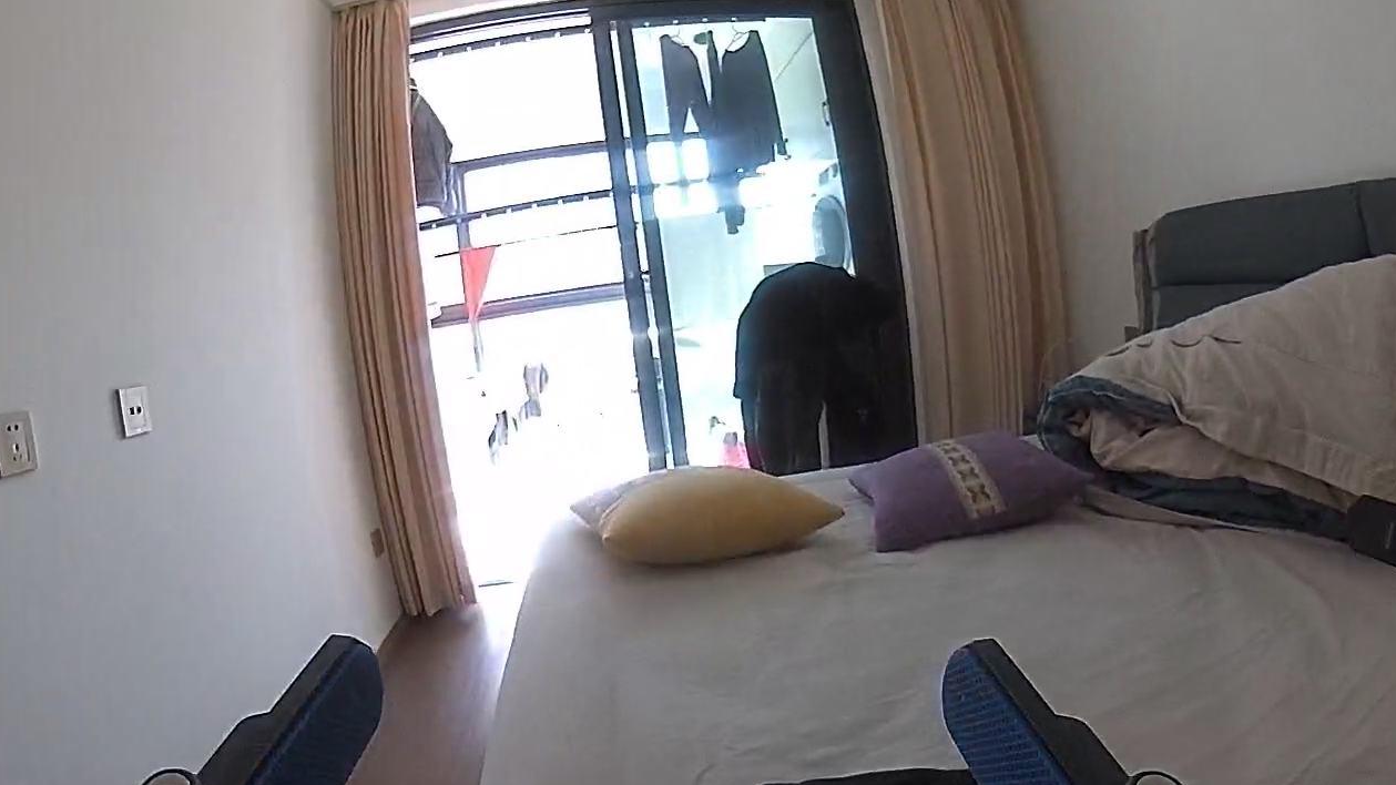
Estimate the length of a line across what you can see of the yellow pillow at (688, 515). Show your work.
Real span ≈ 37.5 cm
Endpoints: (603, 515), (842, 515)
Span in pixels = 842 - 603 = 239 px
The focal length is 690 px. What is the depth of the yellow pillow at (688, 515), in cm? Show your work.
Depth = focal length · real span / span in pixels = 690 · 37.5 / 239 = 108.3 cm
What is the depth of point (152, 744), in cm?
86.0
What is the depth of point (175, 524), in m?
1.112
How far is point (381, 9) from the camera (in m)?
2.181
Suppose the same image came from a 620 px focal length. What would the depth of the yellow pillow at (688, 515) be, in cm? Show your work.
Depth = focal length · real span / span in pixels = 620 · 37.5 / 239 = 97.3 cm
